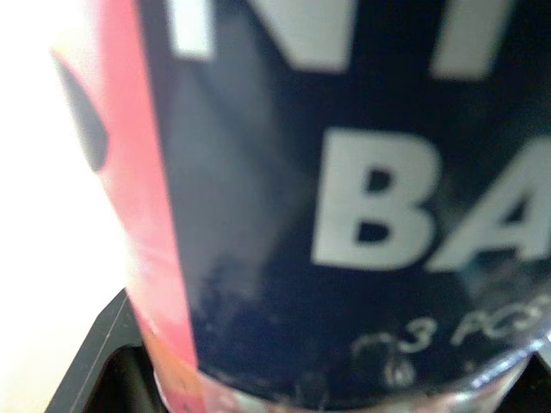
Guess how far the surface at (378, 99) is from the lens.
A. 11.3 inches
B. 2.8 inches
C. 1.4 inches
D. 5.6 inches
C. 1.4 inches
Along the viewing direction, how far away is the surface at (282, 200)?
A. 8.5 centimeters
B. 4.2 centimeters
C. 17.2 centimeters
B. 4.2 centimeters
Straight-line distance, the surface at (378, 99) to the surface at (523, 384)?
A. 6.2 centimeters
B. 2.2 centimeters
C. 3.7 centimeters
A. 6.2 centimeters
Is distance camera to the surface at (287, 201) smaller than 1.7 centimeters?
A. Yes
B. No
B. No
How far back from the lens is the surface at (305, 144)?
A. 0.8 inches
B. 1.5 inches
B. 1.5 inches
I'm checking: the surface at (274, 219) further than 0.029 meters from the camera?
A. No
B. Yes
B. Yes
